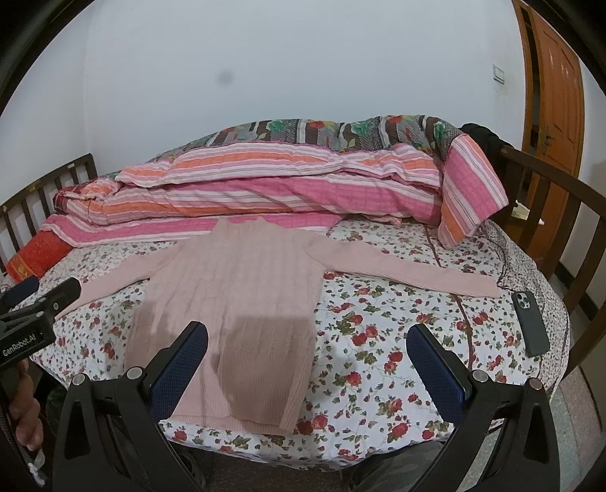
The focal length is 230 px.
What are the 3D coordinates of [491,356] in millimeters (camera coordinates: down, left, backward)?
(164, -306, -273)

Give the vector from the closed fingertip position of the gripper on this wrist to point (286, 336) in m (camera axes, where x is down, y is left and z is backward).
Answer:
(0.080, 0.031, -0.201)

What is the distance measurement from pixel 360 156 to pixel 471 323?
1.785ft

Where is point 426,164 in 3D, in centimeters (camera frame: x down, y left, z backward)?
(-27.4, -34.6, -57.9)

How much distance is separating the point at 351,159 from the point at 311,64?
0.415 m

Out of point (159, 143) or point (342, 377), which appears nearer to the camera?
point (342, 377)

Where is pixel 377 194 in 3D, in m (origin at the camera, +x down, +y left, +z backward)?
(-0.172, -0.190, -0.600)

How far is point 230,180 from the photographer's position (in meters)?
0.609

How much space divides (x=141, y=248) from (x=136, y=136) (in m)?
0.696

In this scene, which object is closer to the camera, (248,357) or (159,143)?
(248,357)

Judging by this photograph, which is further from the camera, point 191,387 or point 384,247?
point 384,247

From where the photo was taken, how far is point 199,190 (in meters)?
0.617

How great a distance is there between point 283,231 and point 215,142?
1.312 ft

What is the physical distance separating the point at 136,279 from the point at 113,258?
0.667 ft

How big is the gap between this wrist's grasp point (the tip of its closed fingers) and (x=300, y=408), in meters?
0.209

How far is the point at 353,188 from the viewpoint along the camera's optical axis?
60.1 cm

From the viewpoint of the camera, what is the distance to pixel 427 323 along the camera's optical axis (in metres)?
0.332

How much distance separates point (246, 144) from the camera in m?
0.642

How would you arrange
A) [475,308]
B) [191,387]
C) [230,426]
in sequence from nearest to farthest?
[230,426] < [191,387] < [475,308]

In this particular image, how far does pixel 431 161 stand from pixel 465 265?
1.062 ft

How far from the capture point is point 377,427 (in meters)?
0.233

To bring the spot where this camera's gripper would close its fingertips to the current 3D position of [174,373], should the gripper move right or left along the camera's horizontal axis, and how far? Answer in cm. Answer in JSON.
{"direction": "left", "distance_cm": 5.3}

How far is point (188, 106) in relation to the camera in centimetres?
72.4

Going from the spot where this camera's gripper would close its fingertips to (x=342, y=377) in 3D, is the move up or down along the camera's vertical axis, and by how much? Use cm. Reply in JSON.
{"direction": "down", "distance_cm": 12.4}

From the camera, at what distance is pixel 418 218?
0.643 meters

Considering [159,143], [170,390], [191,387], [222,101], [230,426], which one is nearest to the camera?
[170,390]

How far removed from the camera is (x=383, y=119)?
0.636m
